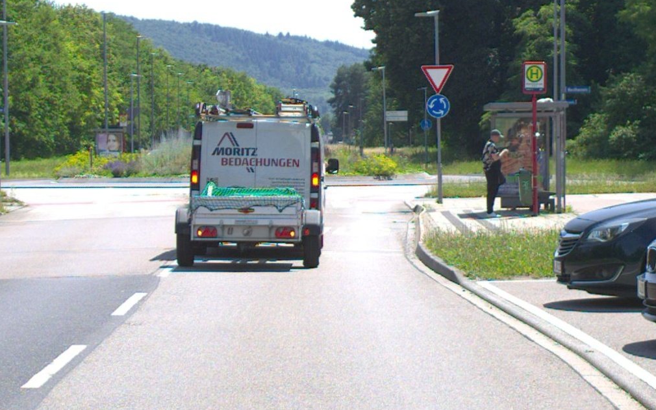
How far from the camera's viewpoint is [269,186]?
3035 centimetres

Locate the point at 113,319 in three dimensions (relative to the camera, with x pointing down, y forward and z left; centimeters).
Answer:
(102, 2000, 192)

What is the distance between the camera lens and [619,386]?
14.4 metres

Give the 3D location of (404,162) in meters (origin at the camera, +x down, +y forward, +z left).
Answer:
(-1.52, 79.42, -2.72)

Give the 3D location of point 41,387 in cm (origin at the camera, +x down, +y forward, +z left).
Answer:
(117, 1436, 185)

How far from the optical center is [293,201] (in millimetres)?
26839

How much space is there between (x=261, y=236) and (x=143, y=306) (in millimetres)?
5497

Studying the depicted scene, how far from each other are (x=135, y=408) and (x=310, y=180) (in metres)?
17.3

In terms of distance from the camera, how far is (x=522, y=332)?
1835 cm

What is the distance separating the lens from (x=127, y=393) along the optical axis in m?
13.9

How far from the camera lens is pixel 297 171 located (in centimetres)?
3039

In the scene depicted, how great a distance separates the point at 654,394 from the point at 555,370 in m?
1.65

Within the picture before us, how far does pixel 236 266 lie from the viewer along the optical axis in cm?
2929

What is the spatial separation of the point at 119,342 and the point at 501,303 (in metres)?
5.41

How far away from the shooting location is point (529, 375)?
14851 millimetres

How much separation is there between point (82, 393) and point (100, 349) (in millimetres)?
3056

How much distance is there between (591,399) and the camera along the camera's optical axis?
44.6ft
